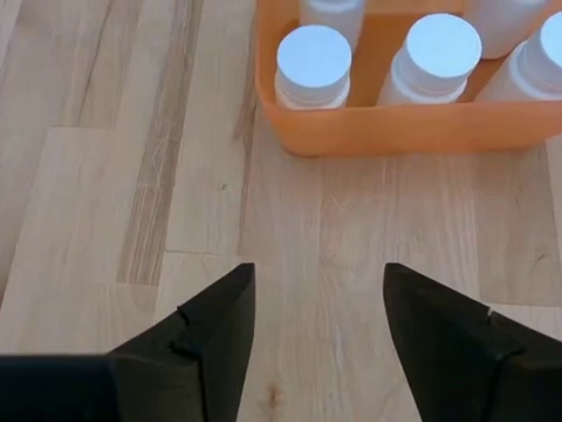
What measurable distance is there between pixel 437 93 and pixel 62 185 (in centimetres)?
23.4

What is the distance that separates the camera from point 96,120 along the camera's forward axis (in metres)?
0.26

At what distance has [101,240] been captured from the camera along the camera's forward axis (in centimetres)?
23.7

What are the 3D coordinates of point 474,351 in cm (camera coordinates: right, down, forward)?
(3.3, 2.4, 6.3)

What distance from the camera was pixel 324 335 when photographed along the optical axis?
0.22 metres

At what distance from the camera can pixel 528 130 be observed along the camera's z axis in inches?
8.18

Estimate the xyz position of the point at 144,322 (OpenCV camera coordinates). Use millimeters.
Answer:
(-80, 66, 222)

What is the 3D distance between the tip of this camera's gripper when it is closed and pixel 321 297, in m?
0.12

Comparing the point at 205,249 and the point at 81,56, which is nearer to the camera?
the point at 205,249

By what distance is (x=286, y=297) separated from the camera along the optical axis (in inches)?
8.76

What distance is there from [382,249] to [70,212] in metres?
0.20

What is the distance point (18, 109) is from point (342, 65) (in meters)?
0.23

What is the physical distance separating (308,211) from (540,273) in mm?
141

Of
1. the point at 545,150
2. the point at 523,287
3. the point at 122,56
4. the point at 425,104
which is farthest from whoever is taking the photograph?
the point at 122,56

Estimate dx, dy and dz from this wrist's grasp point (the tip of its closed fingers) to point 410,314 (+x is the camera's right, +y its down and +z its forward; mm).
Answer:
(19, 5, -22)

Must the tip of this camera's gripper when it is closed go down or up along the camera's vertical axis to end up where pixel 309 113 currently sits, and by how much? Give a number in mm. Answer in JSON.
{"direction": "up", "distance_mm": 66}

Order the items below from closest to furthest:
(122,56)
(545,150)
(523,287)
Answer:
(523,287)
(545,150)
(122,56)

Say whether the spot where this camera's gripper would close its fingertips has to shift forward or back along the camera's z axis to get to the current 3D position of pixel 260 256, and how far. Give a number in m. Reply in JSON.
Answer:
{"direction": "forward", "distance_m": 0.121}

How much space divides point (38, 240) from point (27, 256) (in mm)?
11

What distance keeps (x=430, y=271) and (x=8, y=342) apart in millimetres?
254

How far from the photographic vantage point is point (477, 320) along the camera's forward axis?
0.07 meters

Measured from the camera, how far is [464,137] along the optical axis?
216mm

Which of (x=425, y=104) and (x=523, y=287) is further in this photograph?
(x=523, y=287)

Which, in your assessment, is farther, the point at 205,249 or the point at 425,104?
the point at 205,249

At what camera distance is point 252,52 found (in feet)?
0.89

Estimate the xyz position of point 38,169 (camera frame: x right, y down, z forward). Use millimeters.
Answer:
(-163, -28, 252)

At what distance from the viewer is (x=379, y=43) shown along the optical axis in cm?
26.7
